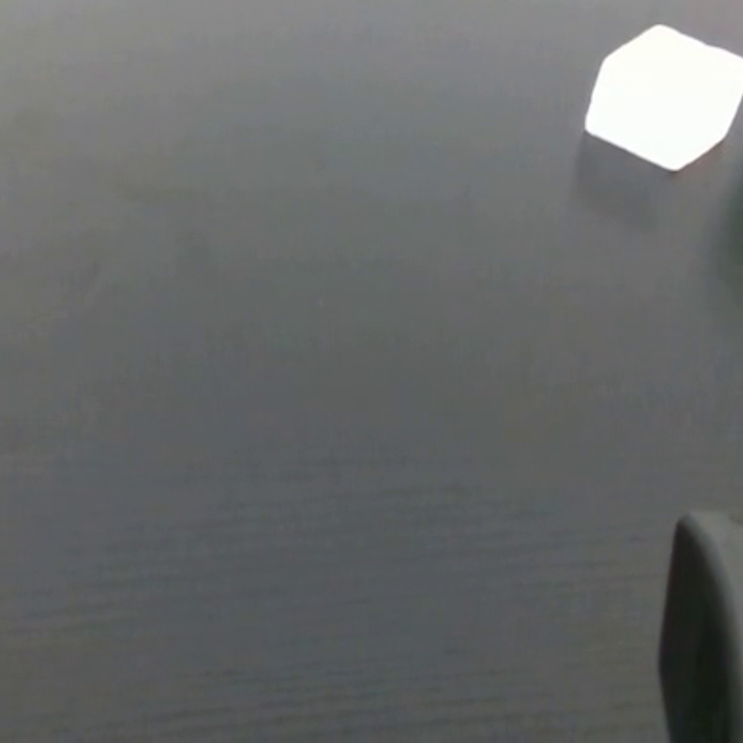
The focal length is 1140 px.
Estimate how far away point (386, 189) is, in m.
0.352
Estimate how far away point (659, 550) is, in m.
0.248
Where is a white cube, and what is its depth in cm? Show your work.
Pixel: (666, 94)
Opposite edges: (599, 70), (731, 124)
Size in the image = sqrt((731 - 599)^2 + (124 - 70)^2) = 143 px
Real size ≈ 4.8 cm
Distance = focal length * real size / size in the image = 1140 * 4.8 / 143 = 38.3 cm
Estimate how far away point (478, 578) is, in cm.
23.9
